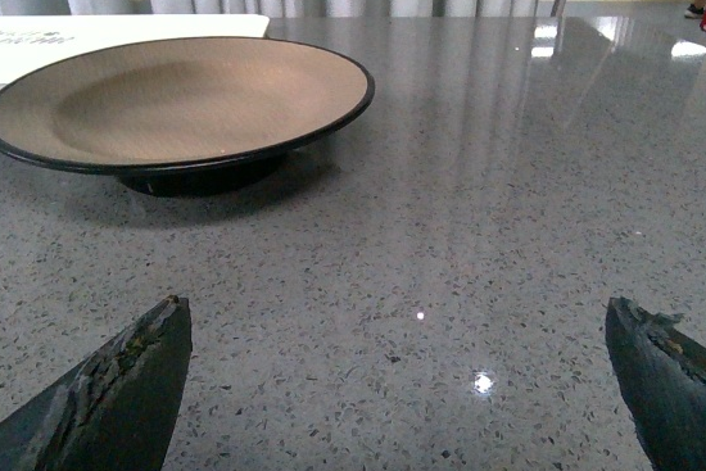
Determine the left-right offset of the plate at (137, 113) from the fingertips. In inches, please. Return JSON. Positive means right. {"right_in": -6.0}
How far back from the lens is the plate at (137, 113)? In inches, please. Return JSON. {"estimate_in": 13.9}
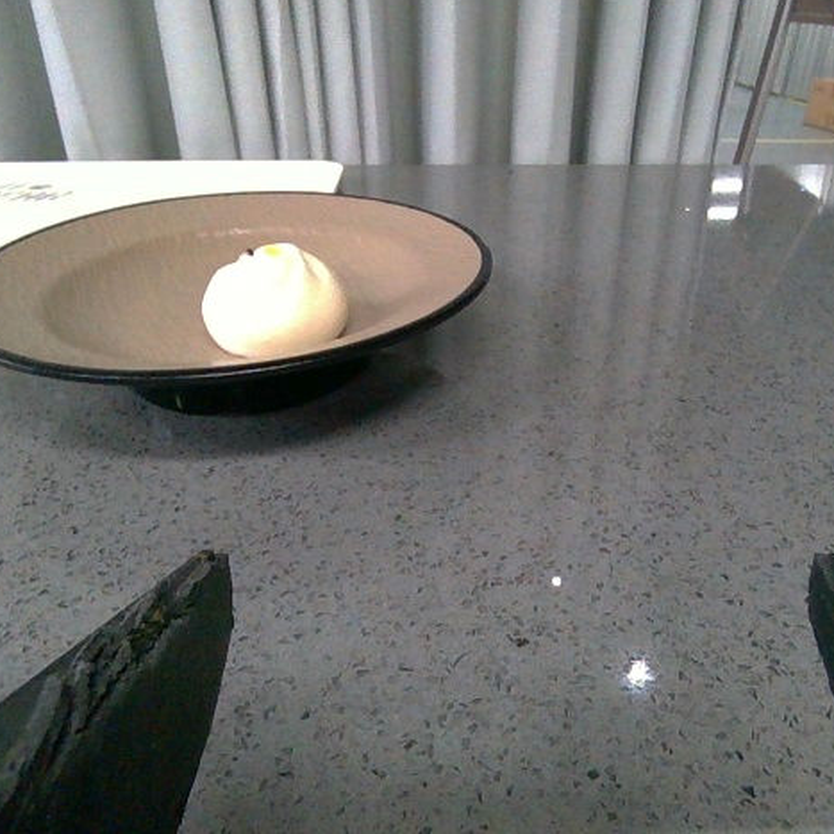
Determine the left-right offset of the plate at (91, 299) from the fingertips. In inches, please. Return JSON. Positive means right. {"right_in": -6.9}
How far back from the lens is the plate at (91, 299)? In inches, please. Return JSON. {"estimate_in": 13.1}
